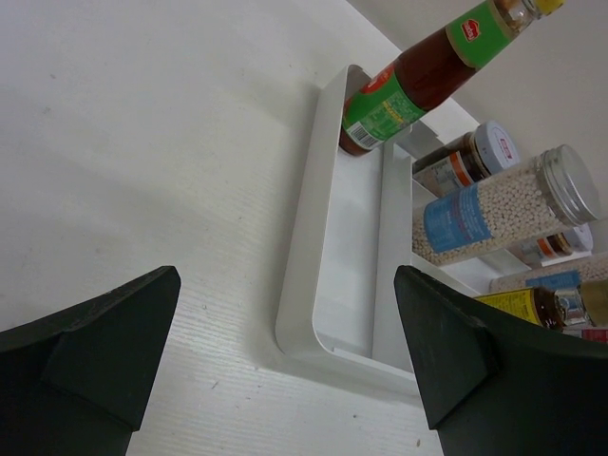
Q: How long is a straight line from the fingertips to the red sauce bottle @ x=429, y=71? A rough figure will do.
A: 22 centimeters.
Q: Tell me which way, left or right, the TCP should go for the white-lidded jar @ x=533, y=252.
A: Right.
Q: How much distance separates the camera from the white-lidded jar @ x=533, y=252? A rough figure will do.
A: 43 centimeters.
